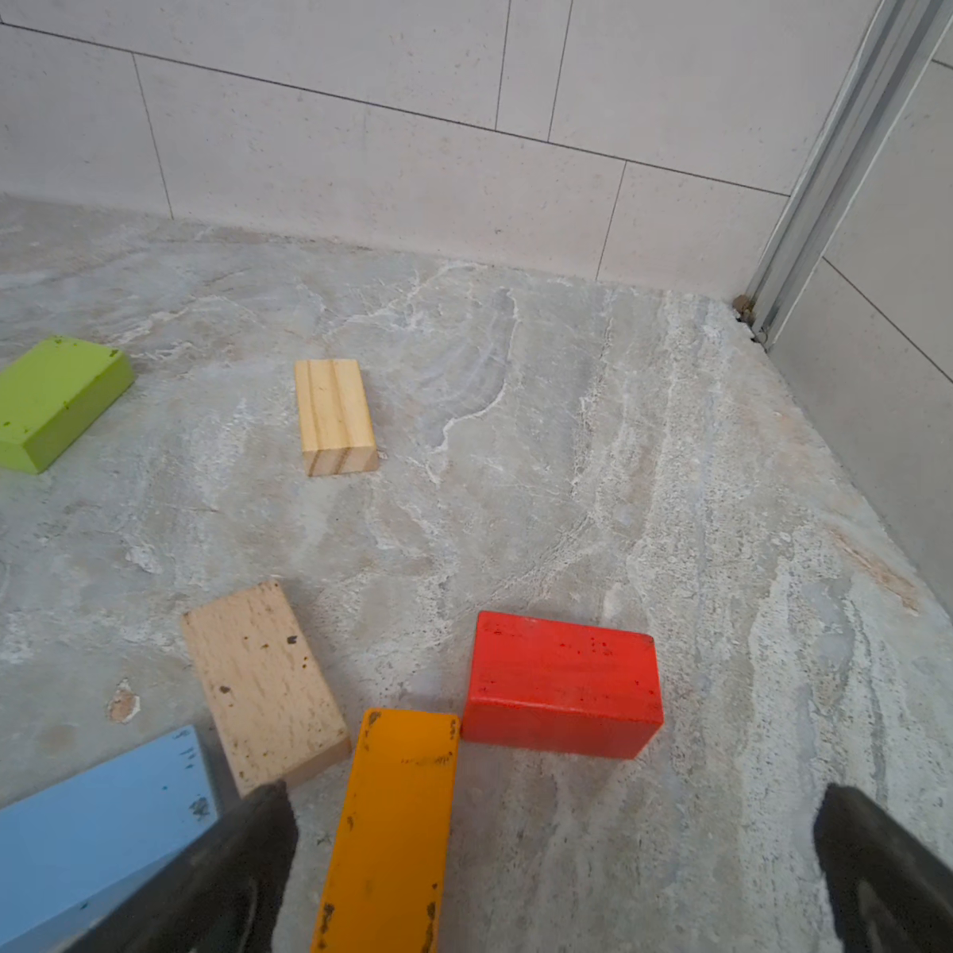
Prompt: From fingertips to the plain tan plank @ (333,399), what's the distance (meters)?
Response: 0.206 m

Prompt: Shift needed to aim at the light blue block @ (15,881), excluding any forward motion (meters)?
Response: 0.124 m to the left, 0.039 m down

Prompt: How far does the arm still need to advance before the fingertips are even with the light blue block @ (15,881) (meters)?
Response: 0.015 m

Prompt: Estimate the sideways and vertical offset of the orange block @ (380,904) from the gripper's line of sight. Measure in meters.
Response: 0.041 m to the left, 0.054 m down

Prompt: How much does the wrist need to advance for the fingertips to be even with the orange block @ (380,904) (meters)?
Response: 0.017 m

Prompt: In this image, is the red block @ (565,683) less than 0.09 m from the tips of the fingers? True or false?
Response: true

